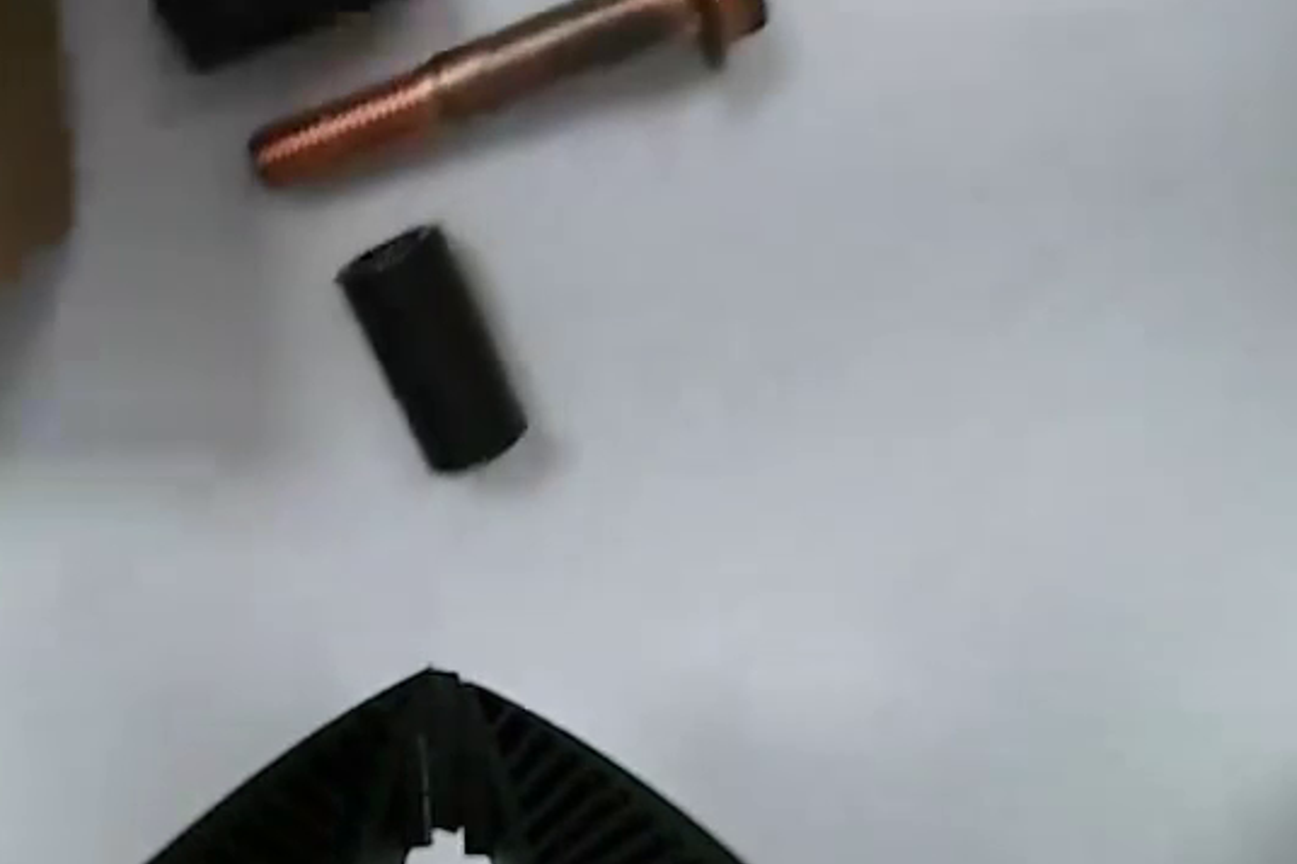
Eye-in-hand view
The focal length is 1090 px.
Query: The loose sleeve is how far from the camera in centimeters?
Result: From where the picture was taken, the loose sleeve is about 16.7 cm away.
Query: Figure out the length of the loose sleeve. [centimeters]
Result: Physically, the loose sleeve is about 3.7 cm in length.
Query: For a two-finger grasp, how wide is the loose sleeve in centimeters?
Result: The real-world width of the loose sleeve is close to 1.8 cm.
